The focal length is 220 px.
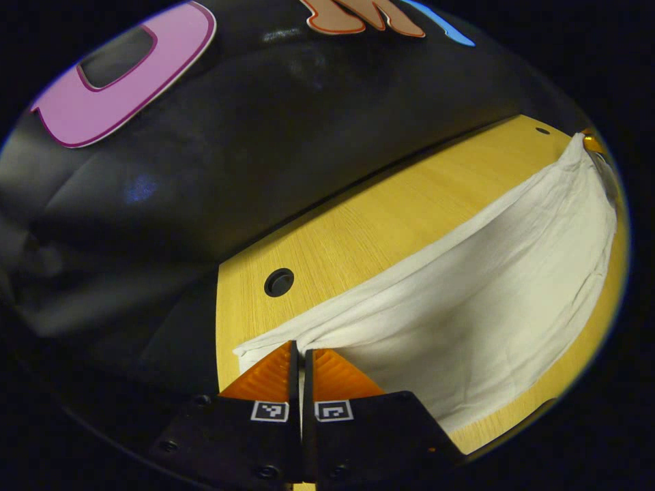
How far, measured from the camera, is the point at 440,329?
5.24 inches

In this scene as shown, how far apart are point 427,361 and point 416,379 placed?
0.053ft

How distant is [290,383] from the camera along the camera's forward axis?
0.268 ft

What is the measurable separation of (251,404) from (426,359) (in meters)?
0.12

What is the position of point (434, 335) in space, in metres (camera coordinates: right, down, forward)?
(0.079, 0.072, 0.132)

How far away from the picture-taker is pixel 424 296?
140mm

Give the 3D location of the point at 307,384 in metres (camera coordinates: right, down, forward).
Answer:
(-0.007, 0.074, 0.082)

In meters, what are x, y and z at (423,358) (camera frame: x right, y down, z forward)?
(0.071, 0.089, 0.124)

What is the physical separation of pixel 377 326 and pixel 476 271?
0.293 feet

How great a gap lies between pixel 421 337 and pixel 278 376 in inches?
4.02

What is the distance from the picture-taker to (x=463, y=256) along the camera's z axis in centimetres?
14.0

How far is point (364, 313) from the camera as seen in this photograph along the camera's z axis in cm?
13.9

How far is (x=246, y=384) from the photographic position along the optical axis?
7.7cm

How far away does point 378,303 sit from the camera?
0.461 feet

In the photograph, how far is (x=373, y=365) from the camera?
129mm

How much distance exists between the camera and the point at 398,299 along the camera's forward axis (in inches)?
5.53

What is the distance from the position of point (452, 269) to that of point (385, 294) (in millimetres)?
55
